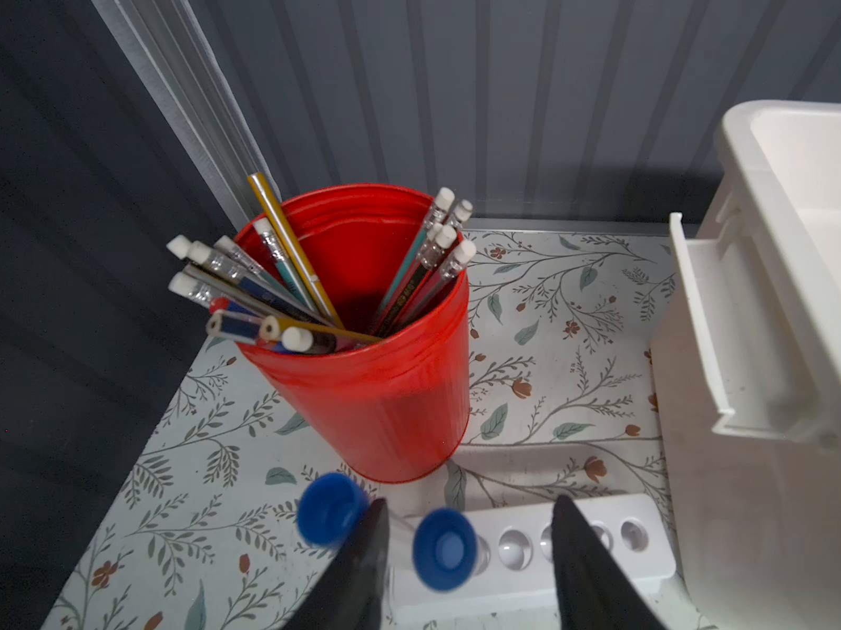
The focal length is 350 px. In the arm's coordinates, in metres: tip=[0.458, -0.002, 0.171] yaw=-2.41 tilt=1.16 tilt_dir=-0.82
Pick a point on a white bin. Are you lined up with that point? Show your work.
White bin: pixel (813, 342)
Spot straight below the gripper: (466, 519)
Error right in the picture ~ 0.105 m
Error up in the picture ~ 0.039 m
Picture right, in the arm's axes = (cos(yaw), sin(yaw)) = (cos(-2.41), sin(-2.41)) = (-0.744, -0.668)
Picture up, in the arm's axes = (-sin(yaw), cos(yaw)) = (0.668, -0.744)
Move = error right * picture right + error up * picture up = 0.105 * (-0.744, -0.668) + 0.039 * (0.668, -0.744) = (-0.052, -0.099) m
New position = tip + move = (0.458, -0.002) + (-0.052, -0.099) = (0.406, -0.101) m
Length of the move = sqrt((-0.052)**2 + (-0.099)**2) = 0.112 m
Lined up (within 0.02 m)? 0.112 >= 0.02, so no
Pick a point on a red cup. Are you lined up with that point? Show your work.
Red cup: pixel (382, 397)
Spot straight below the gripper: (466, 519)
Error right in the picture ~ -0.037 m
Error up in the picture ~ 0.050 m
Picture right, in the arm's axes = (cos(yaw), sin(yaw)) = (cos(-2.41), sin(-2.41)) = (-0.744, -0.668)
Picture up, in the arm's axes = (-sin(yaw), cos(yaw)) = (0.668, -0.744)
Move = error right * picture right + error up * picture up = -0.037 * (-0.744, -0.668) + 0.050 * (0.668, -0.744) = (0.061, -0.012) m
New position = tip + move = (0.458, -0.002) + (0.061, -0.012) = (0.519, -0.014) m
Length of the move = sqrt(0.061**2 + (-0.012)**2) = 0.062 m
Lined up (within 0.02 m)? 0.062 >= 0.02, so no
